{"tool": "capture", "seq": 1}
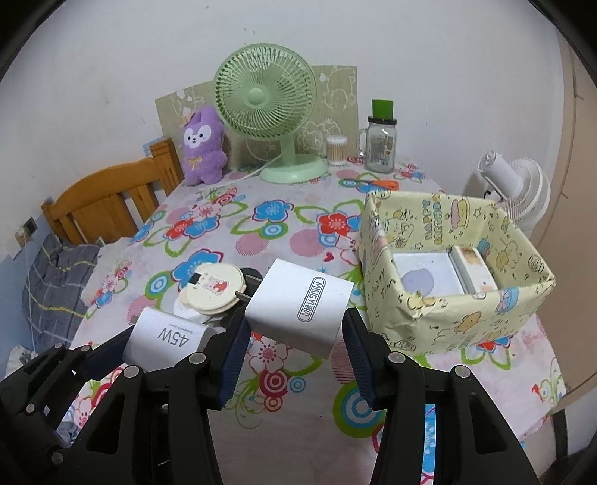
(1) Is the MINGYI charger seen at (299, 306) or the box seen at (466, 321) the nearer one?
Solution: the MINGYI charger
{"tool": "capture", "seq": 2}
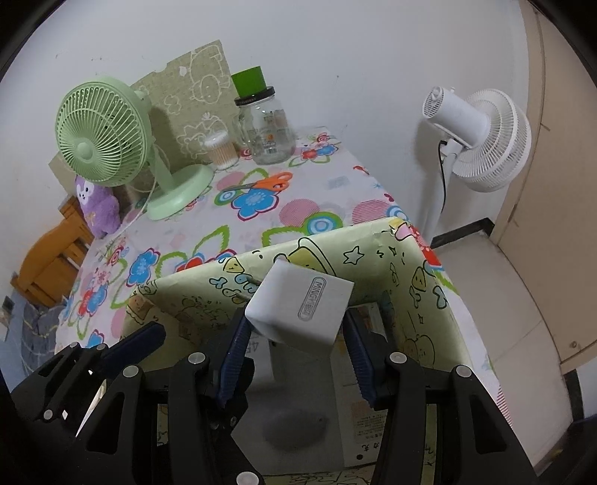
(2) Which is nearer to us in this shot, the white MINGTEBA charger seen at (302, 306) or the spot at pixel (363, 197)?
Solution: the white MINGTEBA charger seen at (302, 306)
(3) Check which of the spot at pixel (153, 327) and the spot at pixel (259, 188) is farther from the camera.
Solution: the spot at pixel (259, 188)
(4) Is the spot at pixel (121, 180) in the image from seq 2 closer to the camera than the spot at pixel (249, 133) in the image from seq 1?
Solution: yes
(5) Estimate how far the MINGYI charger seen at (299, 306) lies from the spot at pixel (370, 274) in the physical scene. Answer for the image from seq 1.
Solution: 0.131 metres
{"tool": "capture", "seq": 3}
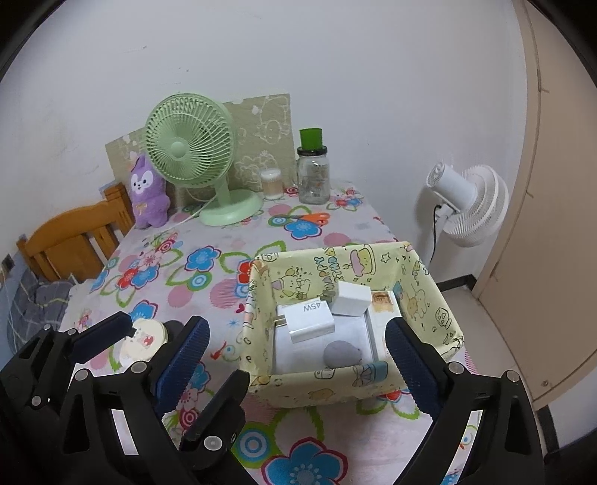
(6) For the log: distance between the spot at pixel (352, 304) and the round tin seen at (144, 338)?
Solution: 0.292 metres
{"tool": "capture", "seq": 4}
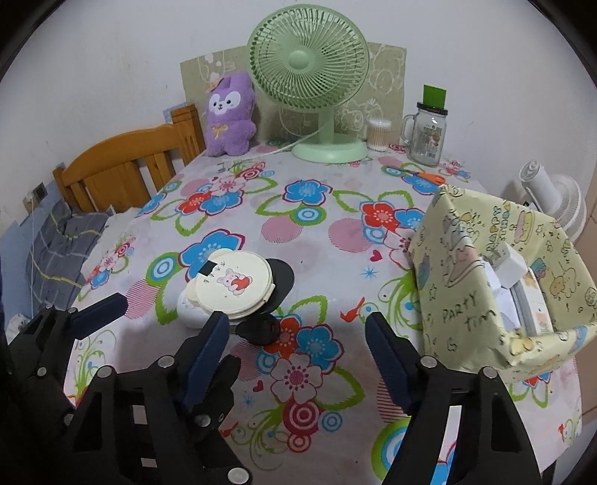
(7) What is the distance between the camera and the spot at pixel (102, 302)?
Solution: 0.120 metres
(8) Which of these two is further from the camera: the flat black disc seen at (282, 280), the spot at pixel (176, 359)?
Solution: the flat black disc seen at (282, 280)
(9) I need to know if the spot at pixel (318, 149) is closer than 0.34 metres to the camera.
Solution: no
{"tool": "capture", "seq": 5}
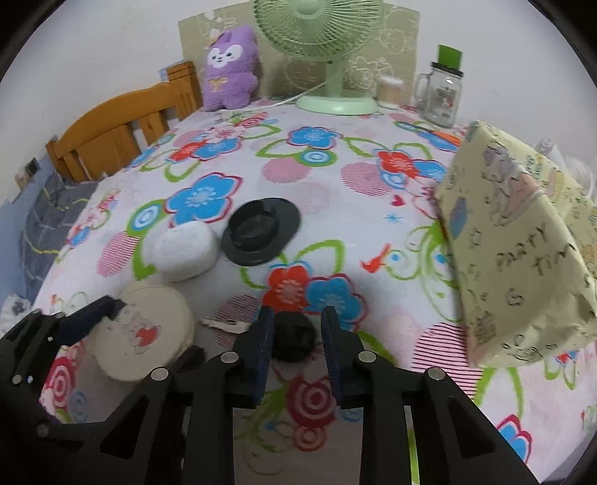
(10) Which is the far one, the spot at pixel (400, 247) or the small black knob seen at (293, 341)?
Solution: the spot at pixel (400, 247)
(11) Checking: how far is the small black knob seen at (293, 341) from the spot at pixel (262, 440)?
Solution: 0.060 metres
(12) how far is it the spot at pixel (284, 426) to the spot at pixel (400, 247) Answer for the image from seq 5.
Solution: 0.146 metres
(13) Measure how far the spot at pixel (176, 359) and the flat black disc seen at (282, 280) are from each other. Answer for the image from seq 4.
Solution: 0.160 metres
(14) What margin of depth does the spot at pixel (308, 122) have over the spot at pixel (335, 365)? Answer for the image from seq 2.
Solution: 0.340 metres
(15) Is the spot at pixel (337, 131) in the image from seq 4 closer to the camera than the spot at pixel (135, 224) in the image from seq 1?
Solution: yes
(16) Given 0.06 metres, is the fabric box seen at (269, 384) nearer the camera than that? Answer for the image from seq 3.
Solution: no
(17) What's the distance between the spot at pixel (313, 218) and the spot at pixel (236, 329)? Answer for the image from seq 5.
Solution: 0.108 metres
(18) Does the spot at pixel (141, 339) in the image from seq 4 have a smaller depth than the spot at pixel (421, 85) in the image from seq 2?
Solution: yes
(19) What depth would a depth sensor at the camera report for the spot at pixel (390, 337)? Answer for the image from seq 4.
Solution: 0.088 metres
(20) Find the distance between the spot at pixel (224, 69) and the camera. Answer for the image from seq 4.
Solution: 0.435 metres
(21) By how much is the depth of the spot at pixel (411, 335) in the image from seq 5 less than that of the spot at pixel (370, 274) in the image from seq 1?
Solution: 0.095 metres
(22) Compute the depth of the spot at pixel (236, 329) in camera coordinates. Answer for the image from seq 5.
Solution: 0.132 metres
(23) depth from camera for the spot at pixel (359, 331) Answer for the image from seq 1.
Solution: 0.095 metres
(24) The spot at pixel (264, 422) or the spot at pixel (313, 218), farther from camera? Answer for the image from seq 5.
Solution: the spot at pixel (313, 218)
